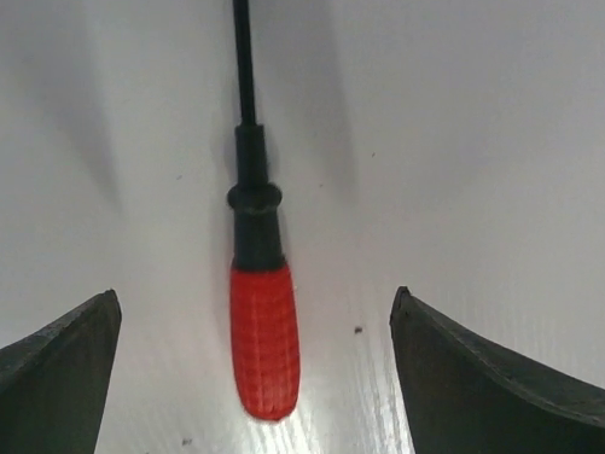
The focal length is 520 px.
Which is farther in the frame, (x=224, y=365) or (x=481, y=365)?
(x=224, y=365)

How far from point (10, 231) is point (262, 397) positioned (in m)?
0.099

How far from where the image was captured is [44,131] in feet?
0.493

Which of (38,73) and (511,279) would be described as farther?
(511,279)

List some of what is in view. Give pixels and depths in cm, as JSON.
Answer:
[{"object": "thin black metal shaft", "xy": [244, 50], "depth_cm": 14.5}]

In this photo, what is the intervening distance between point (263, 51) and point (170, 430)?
0.481 feet

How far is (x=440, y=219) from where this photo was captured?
6.89 inches

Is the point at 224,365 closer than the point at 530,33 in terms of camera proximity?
No

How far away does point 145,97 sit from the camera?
15.0 centimetres

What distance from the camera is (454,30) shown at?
152mm

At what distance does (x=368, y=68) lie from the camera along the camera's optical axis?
0.153 meters

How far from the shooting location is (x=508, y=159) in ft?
0.555

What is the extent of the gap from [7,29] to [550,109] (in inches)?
6.26

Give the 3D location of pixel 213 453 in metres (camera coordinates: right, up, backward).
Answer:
(-0.037, -0.093, -0.207)

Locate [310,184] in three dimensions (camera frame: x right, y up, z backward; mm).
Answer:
(2, 13, -166)

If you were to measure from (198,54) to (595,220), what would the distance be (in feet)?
0.457

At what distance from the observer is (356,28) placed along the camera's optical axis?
0.488 feet

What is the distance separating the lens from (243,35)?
0.144 meters
